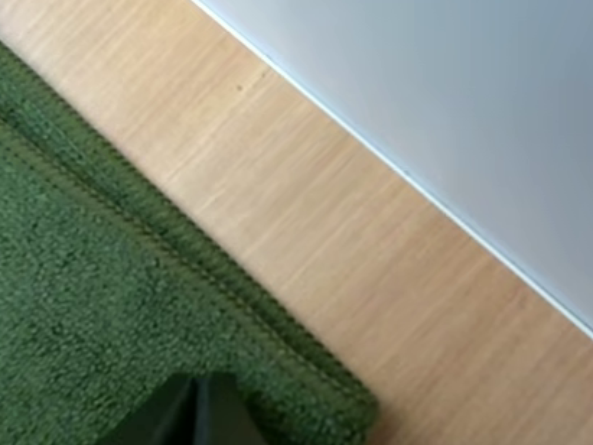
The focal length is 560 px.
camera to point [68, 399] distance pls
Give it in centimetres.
12.0 cm
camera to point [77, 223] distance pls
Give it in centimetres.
13.2 cm
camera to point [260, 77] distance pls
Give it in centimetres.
14.5 cm
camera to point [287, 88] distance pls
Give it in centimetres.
14.3 cm
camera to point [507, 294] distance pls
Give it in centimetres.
12.1 cm
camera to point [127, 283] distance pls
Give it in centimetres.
12.7 cm
